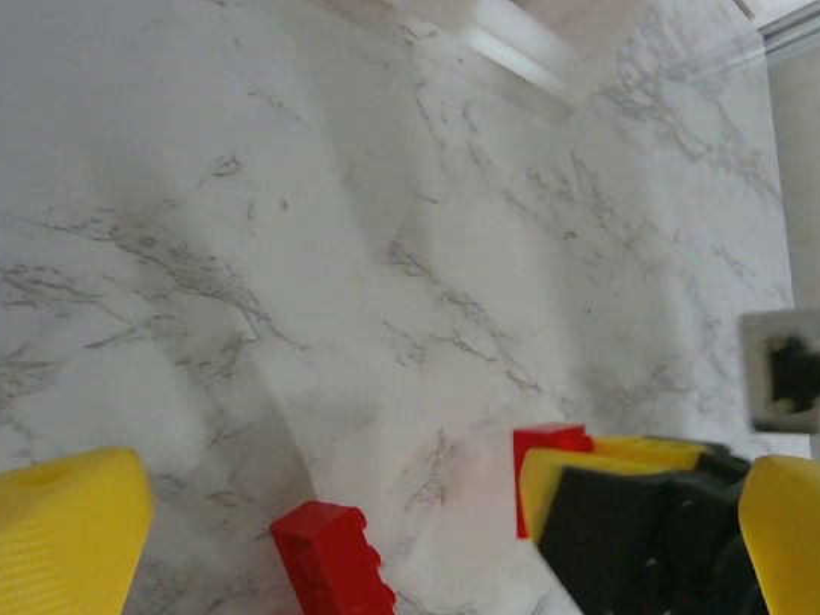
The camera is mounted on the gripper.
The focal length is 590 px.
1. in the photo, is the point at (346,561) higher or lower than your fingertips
lower
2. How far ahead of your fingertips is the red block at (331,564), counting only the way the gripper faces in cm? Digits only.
6.0
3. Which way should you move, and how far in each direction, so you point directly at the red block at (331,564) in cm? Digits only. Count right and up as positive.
-3.9, -10.4
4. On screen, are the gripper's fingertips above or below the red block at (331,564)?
above
